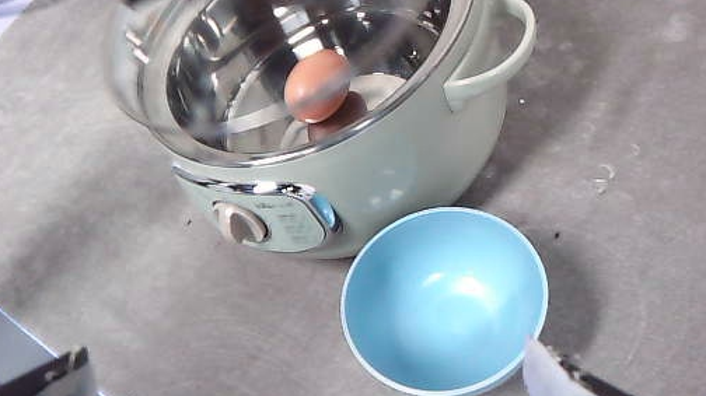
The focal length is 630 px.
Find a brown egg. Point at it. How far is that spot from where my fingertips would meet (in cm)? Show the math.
Where the fingertips would meet: pixel (315, 364), depth ≈ 13.4 cm
Brown egg: pixel (315, 87), depth ≈ 44.4 cm
Ahead = object depth - fingertip depth = 44.4 - 13.4 = 31.0 cm
Right of the fingertips ≈ 0.0 cm
Down from the fingertips ≈ -13.5 cm
Straight-line distance = √(ahead² + right² + down²) = √(31.0² + 0.0² + (-13.5)²) = 33.8 cm
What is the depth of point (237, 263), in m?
0.504
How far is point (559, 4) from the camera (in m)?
0.510
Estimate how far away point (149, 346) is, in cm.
49.5
